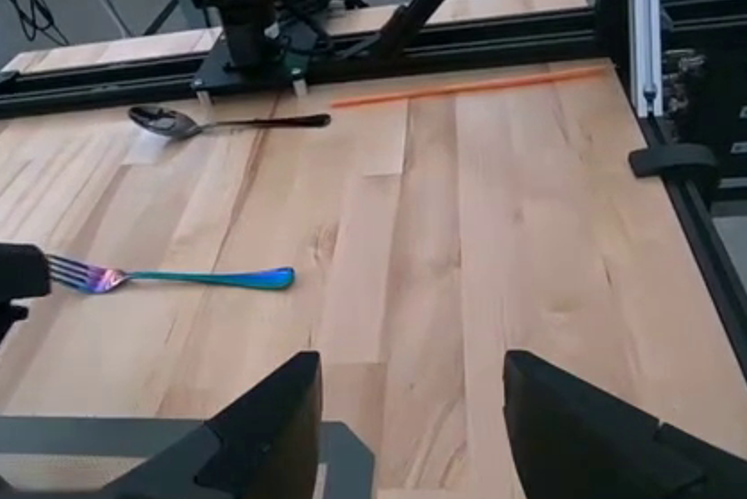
Operator: How far does the fork sit from the gripper fingertips, in cm?
Robot: approximately 40.3 centimetres
